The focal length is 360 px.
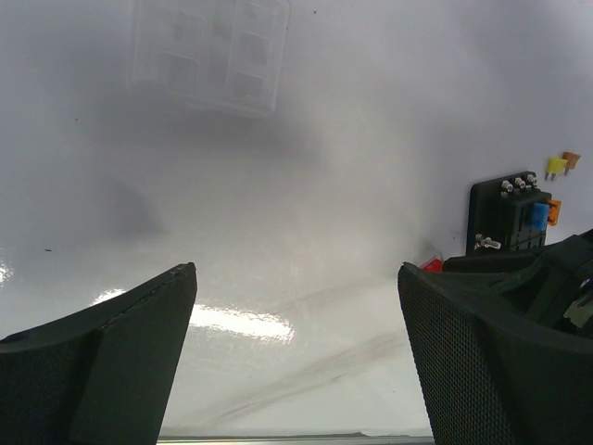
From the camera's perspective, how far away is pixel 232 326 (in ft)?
0.650

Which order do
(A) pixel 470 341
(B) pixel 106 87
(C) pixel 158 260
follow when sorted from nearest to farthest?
(A) pixel 470 341, (B) pixel 106 87, (C) pixel 158 260

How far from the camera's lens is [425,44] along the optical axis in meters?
0.211

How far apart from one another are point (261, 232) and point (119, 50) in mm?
103

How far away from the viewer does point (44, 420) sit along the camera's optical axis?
0.063 m

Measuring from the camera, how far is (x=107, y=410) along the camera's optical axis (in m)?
0.084

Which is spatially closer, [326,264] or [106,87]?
[106,87]

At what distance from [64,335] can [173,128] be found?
108 mm

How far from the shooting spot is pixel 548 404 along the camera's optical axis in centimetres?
6.2

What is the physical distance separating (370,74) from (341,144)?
41 millimetres

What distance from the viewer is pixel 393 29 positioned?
0.199 metres

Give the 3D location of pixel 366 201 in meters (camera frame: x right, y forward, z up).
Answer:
(0.042, 0.219, 0.014)

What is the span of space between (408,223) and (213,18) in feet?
0.539

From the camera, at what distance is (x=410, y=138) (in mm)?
223

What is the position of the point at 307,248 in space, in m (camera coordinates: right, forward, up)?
(0.006, 0.208, -0.014)

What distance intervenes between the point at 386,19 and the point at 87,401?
0.213 metres

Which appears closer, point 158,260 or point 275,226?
point 158,260

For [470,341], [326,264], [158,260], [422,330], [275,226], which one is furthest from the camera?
[326,264]

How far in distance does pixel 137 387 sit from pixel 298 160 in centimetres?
13.0

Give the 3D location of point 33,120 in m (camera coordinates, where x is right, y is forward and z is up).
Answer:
(-0.100, 0.137, 0.040)

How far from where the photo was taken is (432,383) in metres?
0.111

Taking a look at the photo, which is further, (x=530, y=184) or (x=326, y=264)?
(x=530, y=184)

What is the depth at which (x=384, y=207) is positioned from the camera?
0.743 feet
